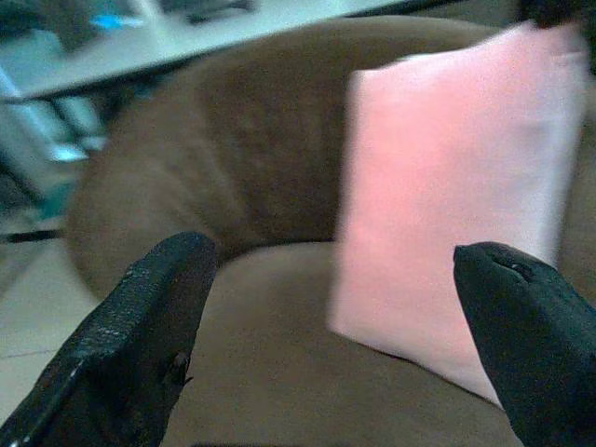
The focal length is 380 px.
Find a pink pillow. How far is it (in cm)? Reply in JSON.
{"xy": [462, 139], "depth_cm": 40.2}
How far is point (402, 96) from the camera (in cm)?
45.8
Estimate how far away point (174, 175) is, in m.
0.663
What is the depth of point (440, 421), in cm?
43.9
